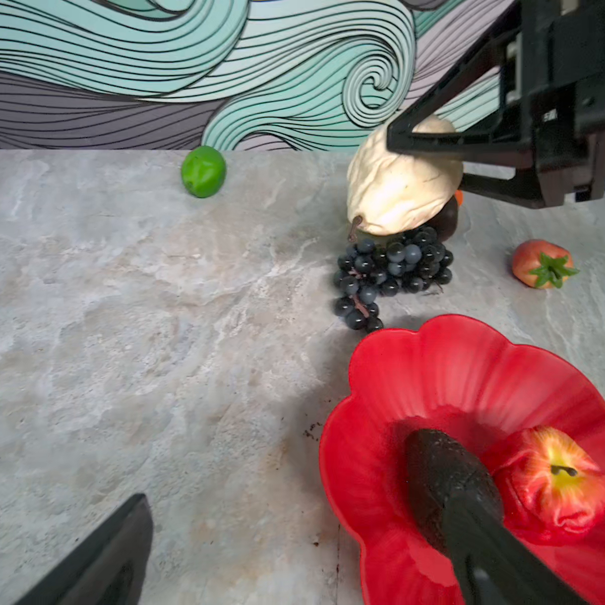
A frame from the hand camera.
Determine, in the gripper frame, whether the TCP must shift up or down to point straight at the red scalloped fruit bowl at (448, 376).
You'd move down.

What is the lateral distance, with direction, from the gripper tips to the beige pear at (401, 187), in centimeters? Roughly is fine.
Maybe 6 centimeters to the right.

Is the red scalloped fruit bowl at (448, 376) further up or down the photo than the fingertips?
In the photo, the red scalloped fruit bowl at (448, 376) appears further up.

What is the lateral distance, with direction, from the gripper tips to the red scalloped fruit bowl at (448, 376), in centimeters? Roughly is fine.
Maybe 14 centimeters to the right.

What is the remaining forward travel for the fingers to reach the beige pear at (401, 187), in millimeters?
The beige pear at (401, 187) is 152 millimeters ahead.

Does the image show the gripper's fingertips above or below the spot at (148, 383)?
The gripper's fingertips appear below the spot at (148, 383) in the image.

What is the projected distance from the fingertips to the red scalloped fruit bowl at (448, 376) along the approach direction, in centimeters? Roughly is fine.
Around 19 centimeters forward.

